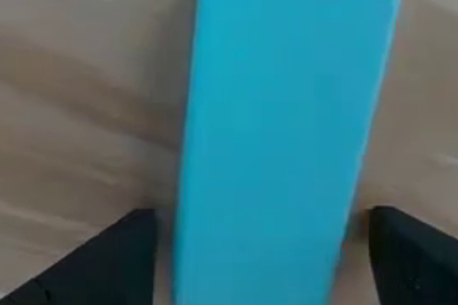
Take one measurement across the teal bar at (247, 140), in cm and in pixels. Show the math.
Real span ≈ 3.0 cm
Opposite edges: (184, 134), (363, 152)
Span in pixels = √((363 - 184)² + (152 - 134)²) = 180 px
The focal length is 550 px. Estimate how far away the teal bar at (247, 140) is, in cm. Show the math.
Depth = focal length · real span / span in pixels = 550 · 3.0 / 180 = 9.2 cm
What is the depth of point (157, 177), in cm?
10.8
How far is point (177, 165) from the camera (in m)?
0.107
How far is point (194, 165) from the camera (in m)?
0.092
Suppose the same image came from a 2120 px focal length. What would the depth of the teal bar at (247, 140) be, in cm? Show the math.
Depth = focal length · real span / span in pixels = 2120 · 3.0 / 180 = 35.3 cm
